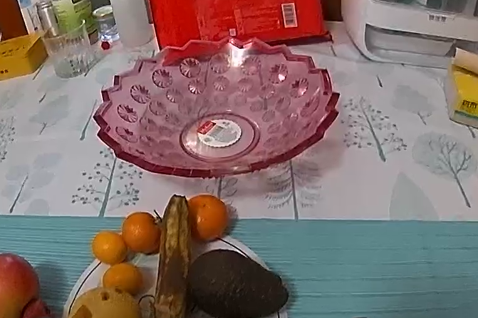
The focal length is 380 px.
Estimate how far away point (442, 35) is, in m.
0.469
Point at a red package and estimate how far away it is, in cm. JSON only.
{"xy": [239, 1], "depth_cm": 53.6}
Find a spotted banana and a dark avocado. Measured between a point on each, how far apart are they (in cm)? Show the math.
Spotted banana: at (173, 273), depth ≈ 32.0 cm
Dark avocado: at (236, 286), depth ≈ 29.2 cm
Gap in the image plane ≈ 5.1 cm
Depth gap = 32.0 - 29.2 = 2.8 cm
Distance = sqrt(gap in the image plane^2 + depth gap^2) = sqrt(5.1^2 + 2.8^2) = 5.8 cm
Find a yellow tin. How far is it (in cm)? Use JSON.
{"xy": [4, 61], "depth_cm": 64.3}
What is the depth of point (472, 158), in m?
0.404
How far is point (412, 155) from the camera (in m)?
0.417
